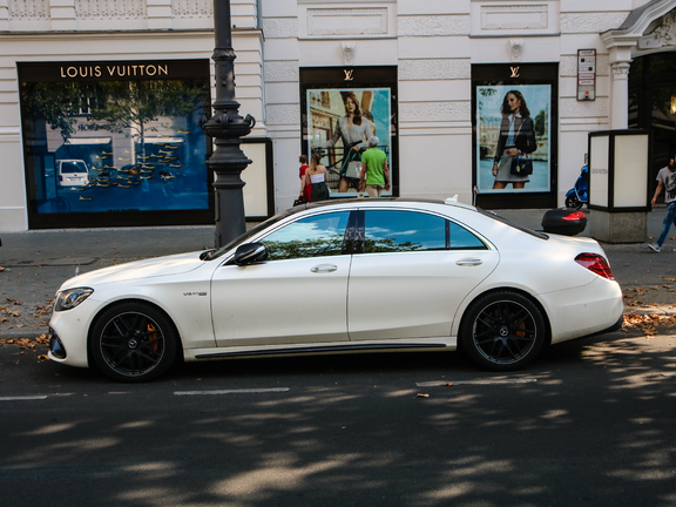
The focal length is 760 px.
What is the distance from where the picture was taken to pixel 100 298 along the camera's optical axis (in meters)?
6.09

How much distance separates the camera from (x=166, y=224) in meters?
18.3

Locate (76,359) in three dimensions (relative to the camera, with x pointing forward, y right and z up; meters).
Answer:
(6.18, -2.14, -0.87)

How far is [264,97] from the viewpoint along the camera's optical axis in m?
18.6

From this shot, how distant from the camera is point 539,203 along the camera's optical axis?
19.5 m

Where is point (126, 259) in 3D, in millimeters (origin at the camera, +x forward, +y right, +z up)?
(12704, -3557, -108)

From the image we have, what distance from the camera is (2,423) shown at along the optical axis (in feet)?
17.3

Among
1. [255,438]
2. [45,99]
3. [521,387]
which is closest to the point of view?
[255,438]

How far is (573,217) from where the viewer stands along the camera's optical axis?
9.23m

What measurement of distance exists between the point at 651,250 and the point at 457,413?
8450 millimetres

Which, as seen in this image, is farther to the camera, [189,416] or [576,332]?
[576,332]

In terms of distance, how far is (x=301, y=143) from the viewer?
18.9m

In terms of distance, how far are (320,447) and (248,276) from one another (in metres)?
1.87

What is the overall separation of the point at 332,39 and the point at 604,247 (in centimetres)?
894

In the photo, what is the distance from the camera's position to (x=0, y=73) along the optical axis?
1720 cm

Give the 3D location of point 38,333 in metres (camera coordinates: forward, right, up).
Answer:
(8.08, -3.20, -0.86)

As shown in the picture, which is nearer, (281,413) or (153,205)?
(281,413)

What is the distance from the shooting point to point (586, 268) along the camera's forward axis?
250 inches

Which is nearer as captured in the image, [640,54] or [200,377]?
[200,377]

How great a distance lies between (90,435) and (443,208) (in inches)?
131

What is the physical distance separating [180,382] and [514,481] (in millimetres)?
3135

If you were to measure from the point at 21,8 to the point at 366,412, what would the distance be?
15.3 meters

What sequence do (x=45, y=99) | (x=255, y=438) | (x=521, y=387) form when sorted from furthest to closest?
1. (x=45, y=99)
2. (x=521, y=387)
3. (x=255, y=438)
